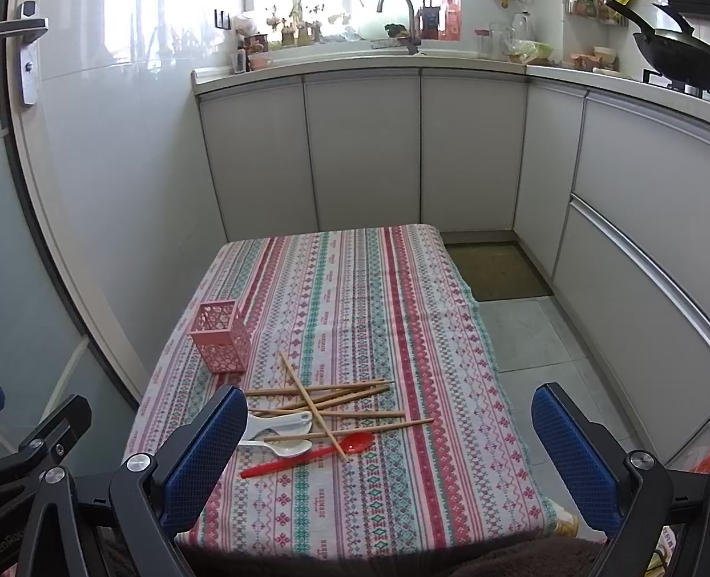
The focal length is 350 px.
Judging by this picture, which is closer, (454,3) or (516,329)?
(516,329)

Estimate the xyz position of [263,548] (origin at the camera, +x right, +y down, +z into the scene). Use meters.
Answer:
(-0.118, 0.310, 0.328)

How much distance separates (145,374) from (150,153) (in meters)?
0.605

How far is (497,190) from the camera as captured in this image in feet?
4.201

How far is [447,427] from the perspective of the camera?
452 mm

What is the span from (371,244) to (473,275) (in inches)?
22.67

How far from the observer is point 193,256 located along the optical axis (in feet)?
3.655

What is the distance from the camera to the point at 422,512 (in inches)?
14.05

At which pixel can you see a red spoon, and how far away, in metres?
(309, 455), 0.428 metres

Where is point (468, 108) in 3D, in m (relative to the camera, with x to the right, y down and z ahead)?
(0.394, -0.649, 1.093)

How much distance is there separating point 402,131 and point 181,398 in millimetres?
1077

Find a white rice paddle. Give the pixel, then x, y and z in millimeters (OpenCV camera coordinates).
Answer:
(280, 423), at (-109, 191, 467)

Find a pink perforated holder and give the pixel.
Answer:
[222, 339]

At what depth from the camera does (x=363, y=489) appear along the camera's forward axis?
39.2 centimetres

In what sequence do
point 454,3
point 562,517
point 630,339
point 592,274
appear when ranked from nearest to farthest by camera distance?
point 562,517 → point 630,339 → point 592,274 → point 454,3

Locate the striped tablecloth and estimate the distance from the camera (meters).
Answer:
(354, 286), 0.741 meters

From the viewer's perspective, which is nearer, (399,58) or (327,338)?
(327,338)

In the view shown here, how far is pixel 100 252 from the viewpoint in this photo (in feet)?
2.105

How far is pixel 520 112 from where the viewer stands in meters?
1.084

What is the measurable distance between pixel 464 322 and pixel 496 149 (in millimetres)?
882

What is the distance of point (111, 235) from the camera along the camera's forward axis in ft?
2.246
